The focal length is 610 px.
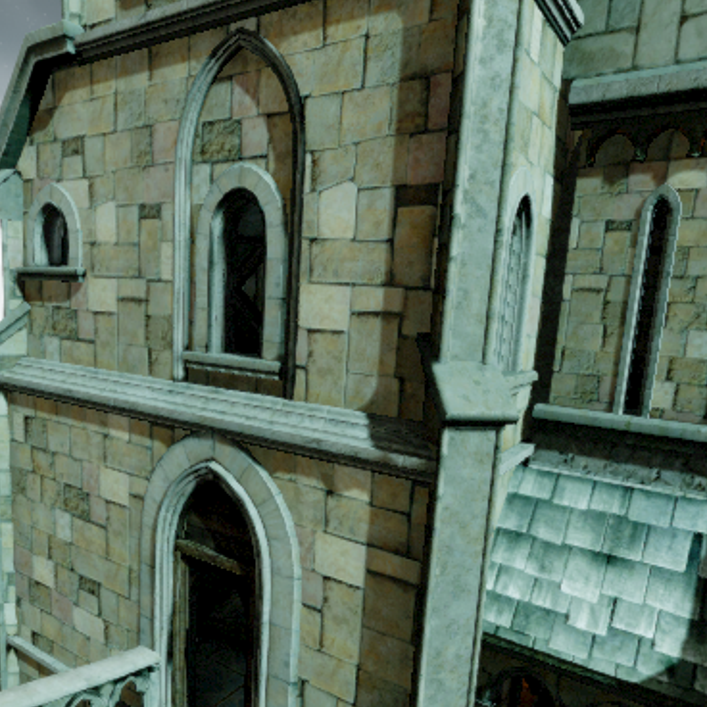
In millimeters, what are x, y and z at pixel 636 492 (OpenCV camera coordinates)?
(3185, 1620, 7186)

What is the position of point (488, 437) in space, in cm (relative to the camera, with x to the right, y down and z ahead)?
(118, 77, 555)

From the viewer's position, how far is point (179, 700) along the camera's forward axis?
25.2 feet

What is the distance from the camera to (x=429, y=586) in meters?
5.52

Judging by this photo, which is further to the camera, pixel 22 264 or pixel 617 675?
pixel 22 264

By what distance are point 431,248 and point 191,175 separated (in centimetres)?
332

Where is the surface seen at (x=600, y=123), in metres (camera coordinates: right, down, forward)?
(2.71, -2.52, 7.48)

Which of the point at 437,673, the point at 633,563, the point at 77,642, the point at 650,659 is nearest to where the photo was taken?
the point at 437,673

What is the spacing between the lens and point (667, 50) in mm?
7006

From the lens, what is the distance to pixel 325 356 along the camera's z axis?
21.4ft

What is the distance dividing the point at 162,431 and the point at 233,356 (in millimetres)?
1416

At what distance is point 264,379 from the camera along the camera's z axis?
7057 mm

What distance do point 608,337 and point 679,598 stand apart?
2932mm

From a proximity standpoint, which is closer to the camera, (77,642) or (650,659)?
(650,659)

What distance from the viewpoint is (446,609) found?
18.4 ft

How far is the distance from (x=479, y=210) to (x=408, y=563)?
3.33m

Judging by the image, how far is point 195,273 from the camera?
7.53m

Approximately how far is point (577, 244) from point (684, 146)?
1373mm

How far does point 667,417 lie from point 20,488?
30.3 ft

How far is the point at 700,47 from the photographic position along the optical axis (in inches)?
270

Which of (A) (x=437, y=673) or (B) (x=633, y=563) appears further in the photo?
(B) (x=633, y=563)

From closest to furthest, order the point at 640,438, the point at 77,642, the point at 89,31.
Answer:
the point at 640,438
the point at 89,31
the point at 77,642

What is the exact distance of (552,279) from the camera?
8.04 m
